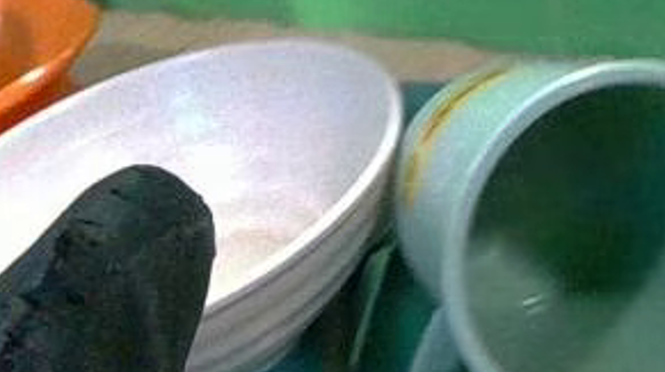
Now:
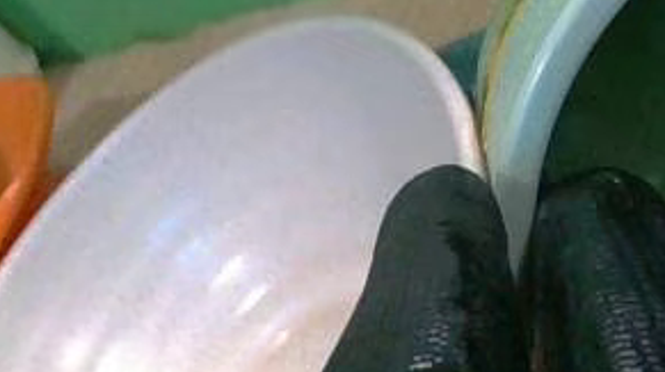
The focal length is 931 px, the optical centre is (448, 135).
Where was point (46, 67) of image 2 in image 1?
[77, 3]
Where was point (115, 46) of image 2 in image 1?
[141, 7]
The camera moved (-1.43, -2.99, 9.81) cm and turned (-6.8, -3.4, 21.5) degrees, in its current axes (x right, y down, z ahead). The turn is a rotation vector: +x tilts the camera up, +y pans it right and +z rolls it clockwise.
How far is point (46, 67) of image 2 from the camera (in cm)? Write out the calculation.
Same point in image 1: (77, 3)
Lens distortion: small
Without the rotation = (77, 3) rotated by (6.8, 3.4, -21.5) degrees = (91, 30)
Shift in x = 91 − 46 = 45 px
Pixels from centre = 91 − 448 = -357 px
Depth = (focal length × move right − pixels from centre × move ahead) ÷ shift = (931 × (-1.43) − (-357) × 9.81) ÷ 45 = (-1331.33 − (-3502.17)) ÷ 45 = 2170.84 ÷ 45 = 48.2 cm
